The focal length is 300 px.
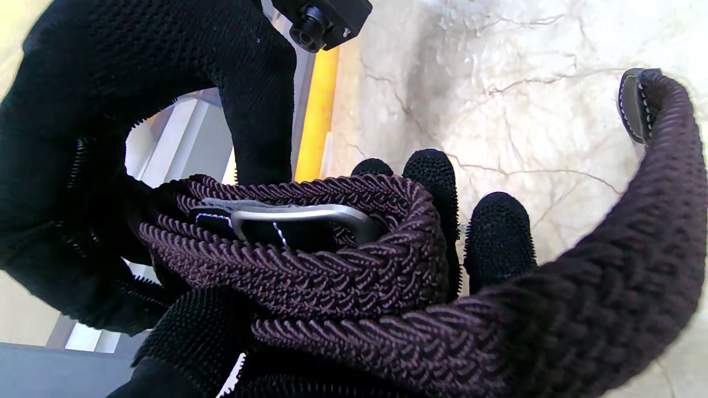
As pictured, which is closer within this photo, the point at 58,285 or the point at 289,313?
the point at 289,313

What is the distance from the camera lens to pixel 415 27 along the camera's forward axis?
396 mm

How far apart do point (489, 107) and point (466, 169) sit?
0.168 ft

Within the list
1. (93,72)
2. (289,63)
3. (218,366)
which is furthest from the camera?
(289,63)

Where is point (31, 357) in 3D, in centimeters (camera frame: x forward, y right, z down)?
(29.6, -31.6, 14.9)

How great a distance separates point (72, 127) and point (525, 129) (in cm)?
23.4

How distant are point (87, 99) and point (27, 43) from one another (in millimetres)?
23

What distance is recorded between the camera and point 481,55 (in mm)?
261

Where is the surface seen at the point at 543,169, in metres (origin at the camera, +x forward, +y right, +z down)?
(0.182, 0.119, -0.024)

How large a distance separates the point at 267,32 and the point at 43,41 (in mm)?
66

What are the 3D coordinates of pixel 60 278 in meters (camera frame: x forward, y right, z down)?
(0.110, -0.106, 0.025)

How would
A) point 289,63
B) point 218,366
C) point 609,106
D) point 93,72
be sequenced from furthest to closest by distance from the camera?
point 609,106 > point 289,63 > point 93,72 > point 218,366

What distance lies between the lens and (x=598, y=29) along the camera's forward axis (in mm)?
171

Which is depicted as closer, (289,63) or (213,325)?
(213,325)

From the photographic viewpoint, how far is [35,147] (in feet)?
0.311

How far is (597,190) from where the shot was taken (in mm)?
151

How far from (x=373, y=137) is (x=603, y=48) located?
0.936ft

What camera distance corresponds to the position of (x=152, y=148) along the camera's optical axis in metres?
0.442

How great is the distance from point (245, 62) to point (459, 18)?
0.950 feet

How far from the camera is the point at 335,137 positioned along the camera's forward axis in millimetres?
610

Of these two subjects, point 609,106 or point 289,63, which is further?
point 609,106

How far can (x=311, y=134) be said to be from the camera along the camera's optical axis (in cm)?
62.4

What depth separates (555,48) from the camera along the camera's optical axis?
7.65 inches
